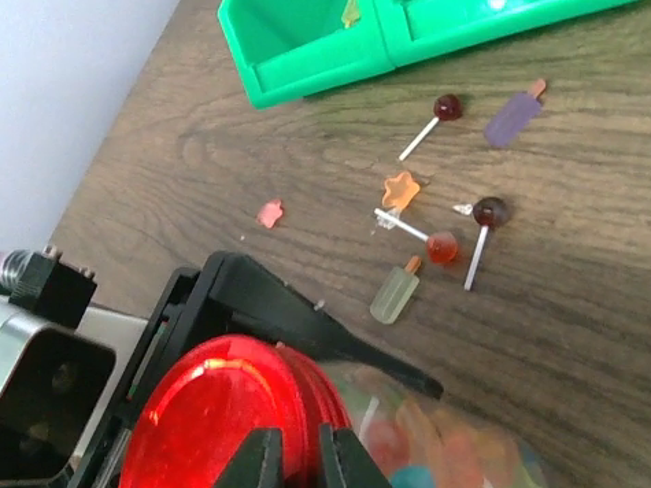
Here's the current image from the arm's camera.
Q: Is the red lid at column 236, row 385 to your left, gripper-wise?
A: yes
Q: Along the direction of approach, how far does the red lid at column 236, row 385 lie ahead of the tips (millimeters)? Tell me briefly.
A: 22 millimetres ahead.
